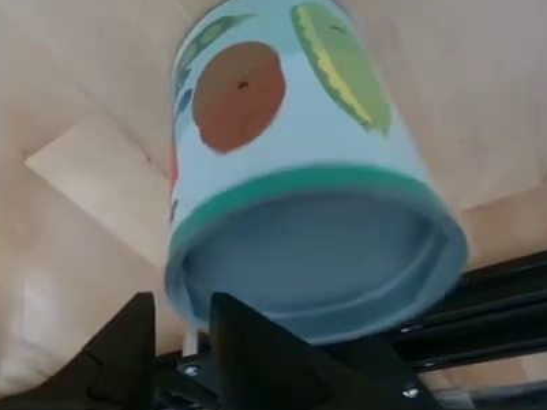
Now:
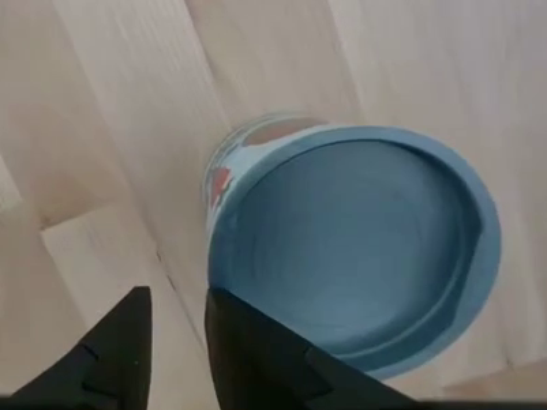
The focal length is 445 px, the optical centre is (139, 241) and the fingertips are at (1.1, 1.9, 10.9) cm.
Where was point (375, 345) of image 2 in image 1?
[363, 294]
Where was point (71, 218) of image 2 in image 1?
[48, 144]
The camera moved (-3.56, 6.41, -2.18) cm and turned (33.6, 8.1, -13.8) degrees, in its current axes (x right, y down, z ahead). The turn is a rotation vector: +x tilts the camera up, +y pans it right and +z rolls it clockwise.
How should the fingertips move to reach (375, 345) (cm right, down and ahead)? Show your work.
Same point in image 1: (363, 294)
Lens distortion: small
Without the rotation = (363, 294) rotated by (-33.6, -8.1, 13.8) degrees = (287, 669)
Disparity in y = 669 - 345 = 324 px
Pixels from centre = 669 - 241 = 428 px
Depth = (focal length × move down - pixels from centre × move ahead) / disparity = (445 × 6.41 - 428 × (-2.18)) / 324 = (2852.45 - (-933.04)) / 324 = 3785.49 / 324 = 11.7 cm
Right of the camera = (x - centre x) × depth / focal length = (375 - 139) × 11.7 / 445 = 6.2 cm
Down from the camera = (y - centre y) × depth / focal length = (345 - 241) × 11.7 / 445 = 2.7 cm
From the fingertips = (right, down, depth) - fingertips = (6.2, 2.7, 11.7) - (1.1, 1.9, 10.9) = (5.1, 0.8, 0.8) cm
Would closing now pinch that exact spot? no
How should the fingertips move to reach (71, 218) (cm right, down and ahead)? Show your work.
Same point in image 1: (48, 144)
Lens distortion: small
Without the rotation = (48, 144) rotated by (-33.6, -8.1, 13.8) degrees = (-31, 384)
Disparity in y = 384 - 218 = 166 px
Pixels from centre = 384 - 241 = 143 px
Depth = (focal length × move down - pixels from centre × move ahead) / disparity = (445 × 6.41 - 143 × (-2.18)) / 166 = (2852.45 - (-311.74)) / 166 = 3164.19 / 166 = 19.1 cm
Right of the camera = (x - centre x) × depth / focal length = (71 - 139) × 19.1 / 445 = -2.9 cm
Down from the camera = (y - centre y) × depth / focal length = (218 - 241) × 19.1 / 445 = -1.0 cm
From the fingertips = (right, down, depth) - fingertips = (-2.9, -1.0, 19.1) - (1.1, 1.9, 10.9) = (-4.0, -2.9, 8.2) cm
Would closing now pinch that exact spot? no
